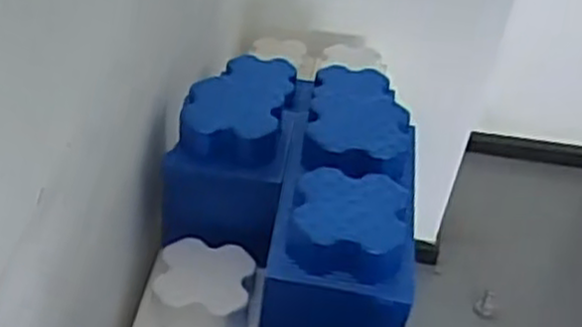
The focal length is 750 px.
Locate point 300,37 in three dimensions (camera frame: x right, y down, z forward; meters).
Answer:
(0.016, -0.276, 1.701)

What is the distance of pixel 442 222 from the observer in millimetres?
2171

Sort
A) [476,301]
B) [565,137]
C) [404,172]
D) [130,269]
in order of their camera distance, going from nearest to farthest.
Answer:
[130,269]
[404,172]
[476,301]
[565,137]

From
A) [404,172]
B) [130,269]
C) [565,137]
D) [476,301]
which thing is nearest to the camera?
[130,269]

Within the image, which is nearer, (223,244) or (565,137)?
(223,244)

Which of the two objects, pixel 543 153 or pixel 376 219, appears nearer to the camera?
pixel 376 219

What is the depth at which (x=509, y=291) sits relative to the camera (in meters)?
2.09

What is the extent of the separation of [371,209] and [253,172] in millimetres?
166

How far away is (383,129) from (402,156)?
0.148 ft

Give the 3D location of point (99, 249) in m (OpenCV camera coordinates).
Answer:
(-0.194, 0.088, 0.748)

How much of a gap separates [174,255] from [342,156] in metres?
0.25

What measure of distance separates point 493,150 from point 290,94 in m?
1.33

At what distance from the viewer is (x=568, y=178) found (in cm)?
249.8

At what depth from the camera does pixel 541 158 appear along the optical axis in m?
2.53

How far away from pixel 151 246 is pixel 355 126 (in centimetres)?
28.5

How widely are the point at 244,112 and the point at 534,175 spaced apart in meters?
1.72

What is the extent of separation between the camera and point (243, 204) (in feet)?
3.10

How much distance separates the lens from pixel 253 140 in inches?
35.86

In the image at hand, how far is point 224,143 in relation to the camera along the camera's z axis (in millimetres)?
913

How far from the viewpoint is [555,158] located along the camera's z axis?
8.382 ft

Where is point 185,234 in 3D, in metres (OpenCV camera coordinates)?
(-0.137, 0.091, 0.973)

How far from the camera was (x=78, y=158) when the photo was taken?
2.223 ft

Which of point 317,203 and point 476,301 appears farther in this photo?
point 476,301
